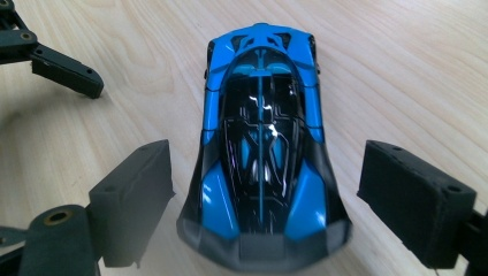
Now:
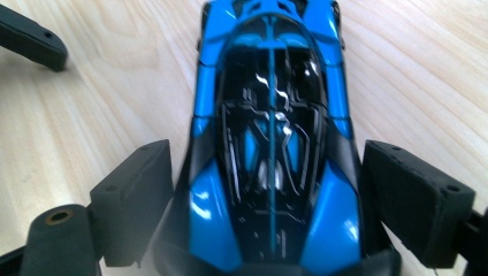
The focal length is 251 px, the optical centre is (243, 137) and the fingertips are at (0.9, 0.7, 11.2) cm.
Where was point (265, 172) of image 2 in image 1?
[257, 169]
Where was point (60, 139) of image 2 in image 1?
[98, 152]
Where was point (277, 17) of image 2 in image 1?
[267, 50]
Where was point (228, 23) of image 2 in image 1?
[228, 56]
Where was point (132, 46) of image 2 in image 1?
[153, 75]
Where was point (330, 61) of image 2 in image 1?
[308, 83]
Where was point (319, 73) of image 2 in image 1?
[297, 93]
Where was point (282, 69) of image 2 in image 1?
[268, 92]
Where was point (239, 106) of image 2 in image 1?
[237, 121]
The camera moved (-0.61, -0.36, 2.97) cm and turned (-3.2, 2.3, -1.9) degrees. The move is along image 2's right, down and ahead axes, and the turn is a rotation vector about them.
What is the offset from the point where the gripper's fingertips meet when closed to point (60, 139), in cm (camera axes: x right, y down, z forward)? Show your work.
Match in image 1: (98, 152)
Lens distortion: small
Corrected for the turn = (98, 152) rotated by (3.2, -2.3, 1.9) degrees = (84, 133)
Shift in x = 84 - 60 = 24 px
Pixels from centre = 84 - 243 = -159 px
Depth = (focal length * move right - pixels from centre * move ahead) / shift = (251 * (-0.61) - (-159) * 2.97) / 24 = (-153.11 - (-472.23)) / 24 = 319.12 / 24 = 13.3 cm
Right of the camera = (x - centre x) * depth / focal length = (60 - 243) * 13.3 / 251 = -9.7 cm
Down from the camera = (y - centre y) * depth / focal length = (139 - 137) * 13.3 / 251 = 0.1 cm
Offset = (right, down, depth) - fingertips = (-9.7, 0.1, 13.3) - (0.9, 0.7, 11.2) = (-10.6, -0.6, 2.1) cm
Between the fingers? no
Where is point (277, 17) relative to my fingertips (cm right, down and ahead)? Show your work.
Match in image 1: (267, 50)
Lens distortion: small
Corrected for the turn = (267, 50) rotated by (3.2, -2.3, 1.9) degrees = (260, 35)
Shift in y = 35 - 17 = 18 px
Pixels from centre = 35 - 137 = -102 px
Depth = (focal length * move down - pixels from centre * move ahead) / shift = (251 * (-0.36) - (-102) * 2.97) / 18 = (-90.36 - (-302.94)) / 18 = 212.58 / 18 = 11.8 cm
Right of the camera = (x - centre x) * depth / focal length = (277 - 243) * 11.8 / 251 = 1.6 cm
Down from the camera = (y - centre y) * depth / focal length = (17 - 137) * 11.8 / 251 = -5.6 cm
Offset = (right, down, depth) - fingertips = (1.6, -5.6, 11.8) - (0.9, 0.7, 11.2) = (0.7, -6.3, 0.6) cm
Between the fingers? no
